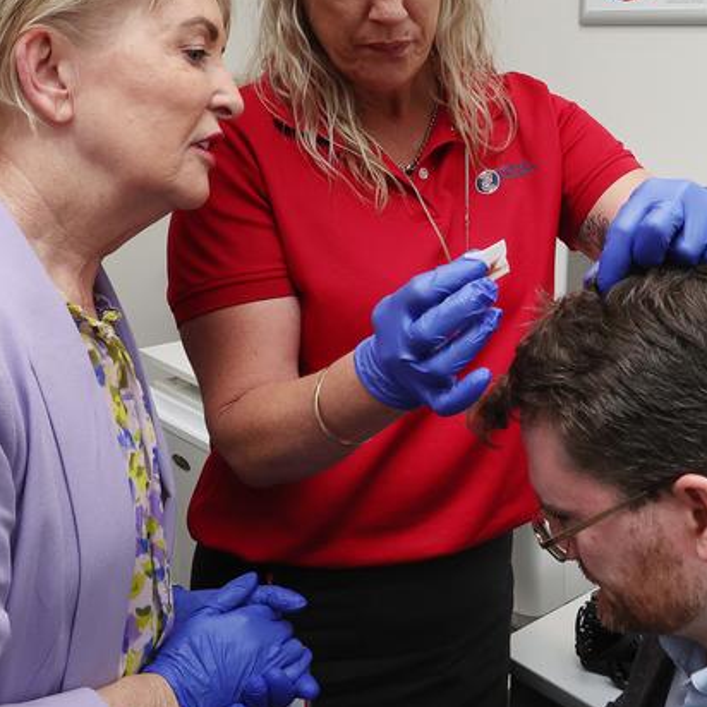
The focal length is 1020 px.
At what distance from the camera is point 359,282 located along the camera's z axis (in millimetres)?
1207

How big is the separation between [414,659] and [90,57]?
0.83 m

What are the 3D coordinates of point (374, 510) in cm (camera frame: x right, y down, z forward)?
(3, 19, 123)

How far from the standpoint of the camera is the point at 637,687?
3.72 feet

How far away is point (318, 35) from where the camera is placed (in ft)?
4.12

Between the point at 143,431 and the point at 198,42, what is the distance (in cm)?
39

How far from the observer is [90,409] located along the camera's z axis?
0.87m

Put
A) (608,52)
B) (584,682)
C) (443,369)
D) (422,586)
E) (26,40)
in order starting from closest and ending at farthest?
(26,40) → (443,369) → (422,586) → (584,682) → (608,52)

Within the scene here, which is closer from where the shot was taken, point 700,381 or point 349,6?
point 700,381

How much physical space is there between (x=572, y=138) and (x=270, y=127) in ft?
1.37

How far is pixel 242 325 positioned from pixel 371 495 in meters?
0.26

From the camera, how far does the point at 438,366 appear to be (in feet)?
3.39

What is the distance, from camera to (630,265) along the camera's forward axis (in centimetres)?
99

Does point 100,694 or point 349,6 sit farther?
point 349,6

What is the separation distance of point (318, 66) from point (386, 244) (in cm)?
25

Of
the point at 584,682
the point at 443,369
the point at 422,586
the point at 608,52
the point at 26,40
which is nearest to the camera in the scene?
the point at 26,40

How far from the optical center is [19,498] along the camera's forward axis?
0.80m

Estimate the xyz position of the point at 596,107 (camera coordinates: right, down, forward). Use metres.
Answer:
(0.50, -0.51, 2.10)

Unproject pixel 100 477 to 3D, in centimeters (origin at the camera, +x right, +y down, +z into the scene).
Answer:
(-22, 11, 86)

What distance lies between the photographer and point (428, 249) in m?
1.24

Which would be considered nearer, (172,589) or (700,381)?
(700,381)

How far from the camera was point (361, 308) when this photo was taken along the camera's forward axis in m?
1.21

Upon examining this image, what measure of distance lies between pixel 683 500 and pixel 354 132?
0.61m
